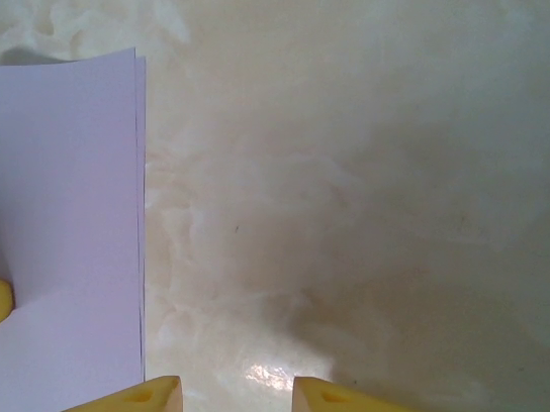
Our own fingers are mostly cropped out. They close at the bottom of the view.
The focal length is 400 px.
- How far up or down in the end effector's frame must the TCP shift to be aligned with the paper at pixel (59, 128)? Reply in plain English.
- The up/down offset of the paper at pixel (59, 128) from the tool axis, in the gripper frame, is 4.7 centimeters up.
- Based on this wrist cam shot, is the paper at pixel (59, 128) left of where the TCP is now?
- Yes.
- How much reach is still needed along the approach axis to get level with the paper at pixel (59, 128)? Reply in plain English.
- For the fingertips to be even with the paper at pixel (59, 128), the arm must advance 9.1 centimeters.
